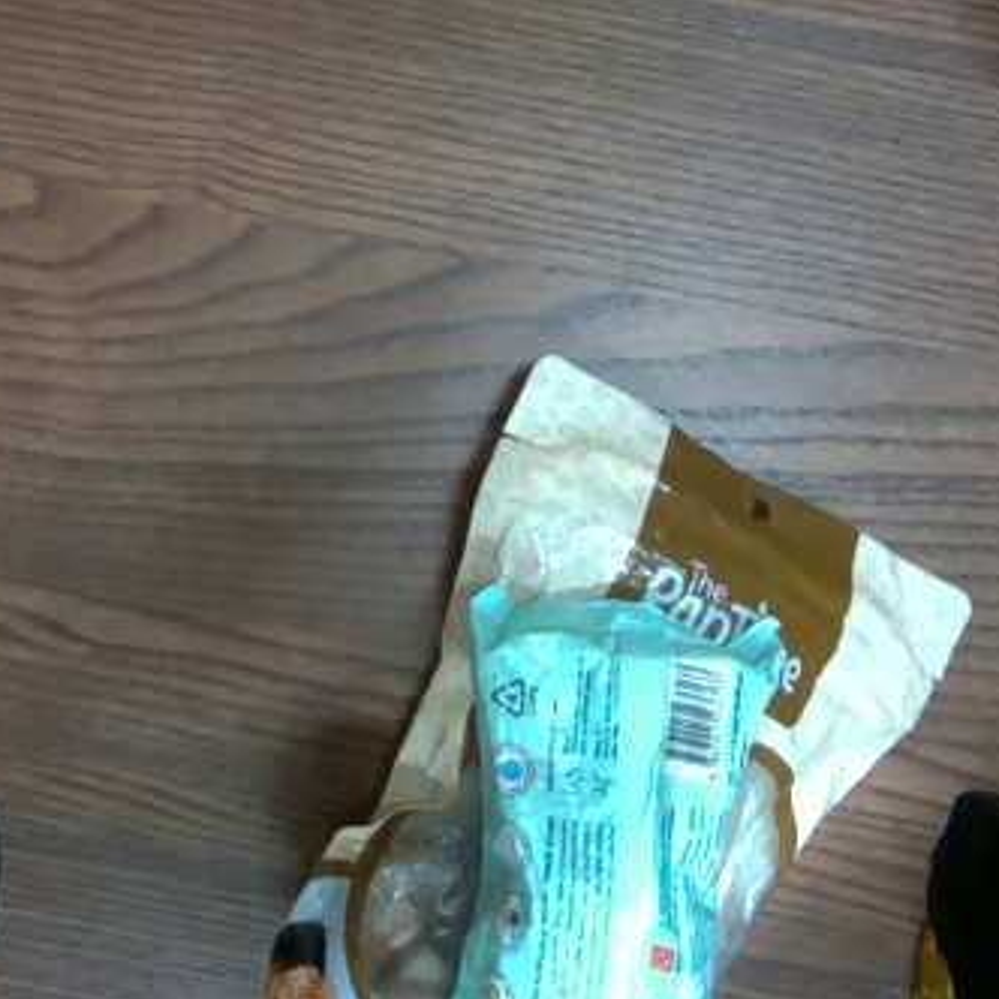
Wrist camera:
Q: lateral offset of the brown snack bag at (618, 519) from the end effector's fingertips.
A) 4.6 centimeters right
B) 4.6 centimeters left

A) 4.6 centimeters right

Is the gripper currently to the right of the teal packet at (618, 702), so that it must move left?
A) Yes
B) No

B) No

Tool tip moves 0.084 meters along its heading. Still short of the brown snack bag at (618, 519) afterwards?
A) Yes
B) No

A) Yes

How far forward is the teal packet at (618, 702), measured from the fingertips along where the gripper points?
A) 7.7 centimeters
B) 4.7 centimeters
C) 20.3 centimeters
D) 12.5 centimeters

D) 12.5 centimeters

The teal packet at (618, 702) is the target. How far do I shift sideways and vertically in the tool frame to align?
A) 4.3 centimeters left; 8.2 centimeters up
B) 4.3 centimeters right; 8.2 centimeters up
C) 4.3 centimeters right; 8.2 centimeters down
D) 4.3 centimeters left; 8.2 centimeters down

C) 4.3 centimeters right; 8.2 centimeters down

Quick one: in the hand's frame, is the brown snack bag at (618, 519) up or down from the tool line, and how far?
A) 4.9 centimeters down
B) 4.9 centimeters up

A) 4.9 centimeters down

